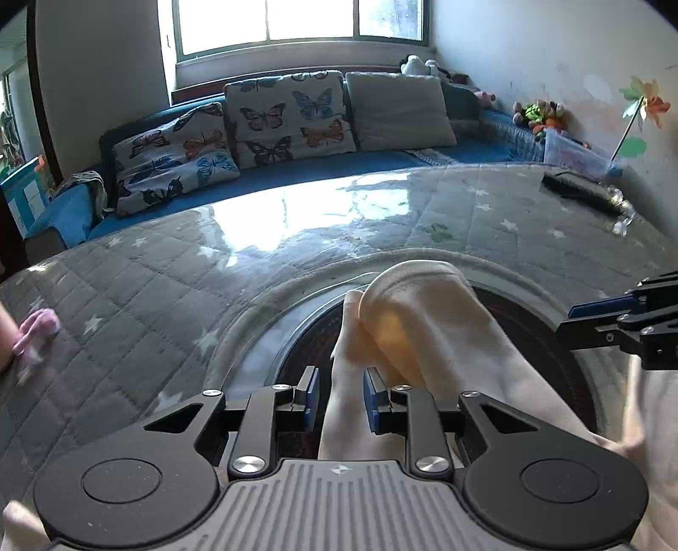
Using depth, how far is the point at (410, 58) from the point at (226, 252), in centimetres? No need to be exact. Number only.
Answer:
199
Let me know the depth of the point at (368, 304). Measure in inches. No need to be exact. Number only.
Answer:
7
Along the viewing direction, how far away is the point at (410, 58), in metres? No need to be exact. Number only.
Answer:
1.53
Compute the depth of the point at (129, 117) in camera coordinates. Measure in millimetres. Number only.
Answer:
1195
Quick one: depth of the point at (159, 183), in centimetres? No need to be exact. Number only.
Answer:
115
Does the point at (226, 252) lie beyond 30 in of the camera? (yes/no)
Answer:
No.
